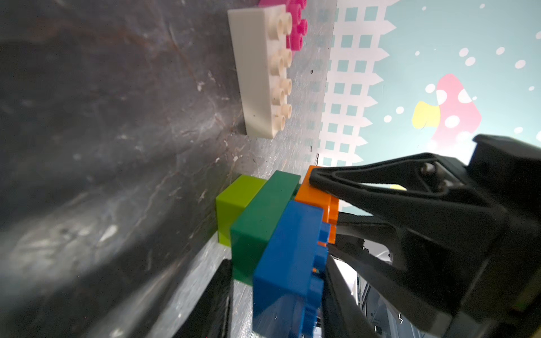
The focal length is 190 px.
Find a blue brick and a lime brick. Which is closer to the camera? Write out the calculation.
Blue brick: at (288, 288), depth ≈ 7.0 cm
Lime brick: at (234, 200), depth ≈ 10.5 cm
Comparison: 7.0 < 10.5
Closer: blue brick
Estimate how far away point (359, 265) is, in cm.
12.2
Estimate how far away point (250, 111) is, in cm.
11.9
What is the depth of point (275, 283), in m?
0.071
